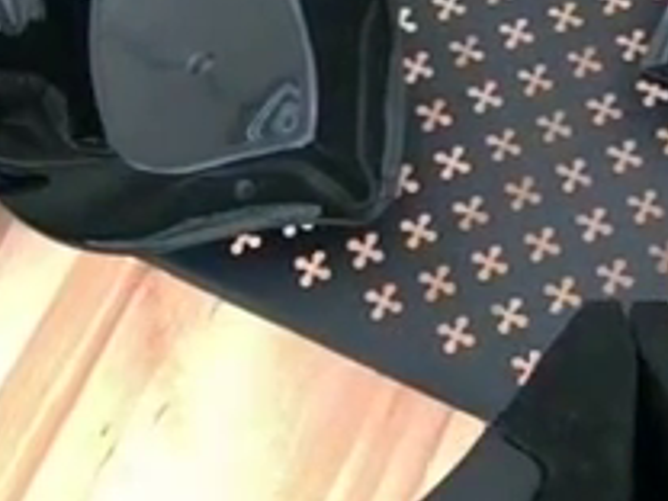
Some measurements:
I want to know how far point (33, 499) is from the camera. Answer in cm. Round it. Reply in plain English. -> From the lens, point (33, 499) is about 36 cm away.
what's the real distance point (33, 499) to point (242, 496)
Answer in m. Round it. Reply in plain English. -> The 3D distance between point (33, 499) and point (242, 496) comes to 0.07 m.
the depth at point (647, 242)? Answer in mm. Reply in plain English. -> The depth of point (647, 242) is 205 mm.
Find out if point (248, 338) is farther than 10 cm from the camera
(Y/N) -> Y
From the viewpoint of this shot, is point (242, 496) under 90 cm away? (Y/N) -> Y
